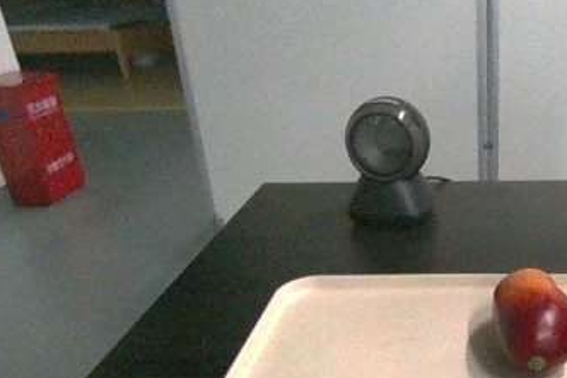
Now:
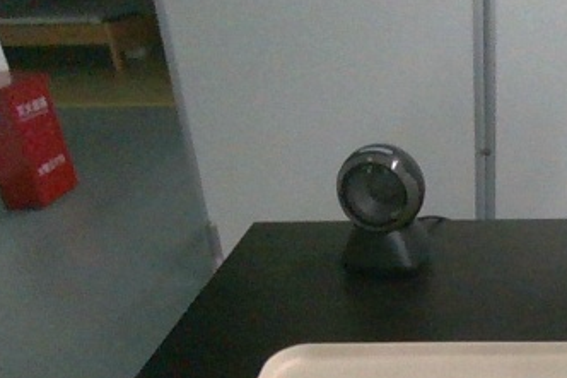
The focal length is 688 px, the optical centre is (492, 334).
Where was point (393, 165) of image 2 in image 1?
[400, 115]
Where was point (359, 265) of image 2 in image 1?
[365, 215]
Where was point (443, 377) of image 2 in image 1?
[446, 304]
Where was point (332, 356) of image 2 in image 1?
[340, 288]
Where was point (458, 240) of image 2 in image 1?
[461, 197]
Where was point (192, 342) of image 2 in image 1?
[205, 278]
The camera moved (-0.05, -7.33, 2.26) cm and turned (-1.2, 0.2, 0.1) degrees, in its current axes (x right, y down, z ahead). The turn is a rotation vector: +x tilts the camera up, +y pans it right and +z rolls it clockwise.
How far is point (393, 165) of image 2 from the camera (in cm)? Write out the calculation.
Same point in image 1: (400, 115)
Lens distortion: small
Without the rotation = (400, 115) rotated by (1.2, -0.2, -0.1) degrees = (397, 99)
Shift in y = 99 − 165 = -66 px
Pixels from centre = 99 − 334 = -235 px
Depth = (focal length × move down − pixels from centre × move ahead) / shift = (688 × (-7.33) − (-235) × 2.26) / (-66) = (-5043.04 − (-531.1)) / (-66) = -4511.94 / (-66) = 68.4 cm
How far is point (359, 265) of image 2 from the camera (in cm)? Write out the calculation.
Same point in image 1: (365, 215)
Lens distortion: small
Without the rotation = (365, 215) rotated by (1.2, -0.2, -0.1) degrees = (362, 200)
Shift in y = 200 − 265 = -65 px
Pixels from centre = 200 − 334 = -134 px
Depth = (focal length × move down − pixels from centre × move ahead) / shift = (688 × (-7.33) − (-134) × 2.26) / (-65) = (-5043.04 − (-302.84)) / (-65) = -4740.2 / (-65) = 72.9 cm
